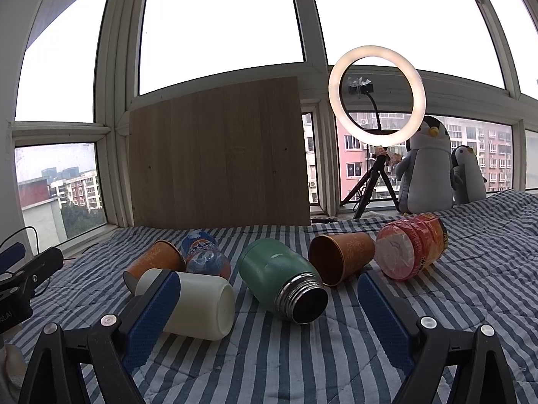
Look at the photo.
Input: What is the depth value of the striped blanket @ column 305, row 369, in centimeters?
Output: Depth: 17.3 centimeters.
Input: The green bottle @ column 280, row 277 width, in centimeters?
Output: roughly 7.2 centimeters
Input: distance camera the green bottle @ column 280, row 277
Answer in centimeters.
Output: The green bottle @ column 280, row 277 sits about 23.9 centimeters away.
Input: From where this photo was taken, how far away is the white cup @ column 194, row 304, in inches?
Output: Close to 8.3 inches.
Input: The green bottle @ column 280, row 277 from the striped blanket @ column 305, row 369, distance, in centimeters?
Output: They're about 9.9 centimeters apart.
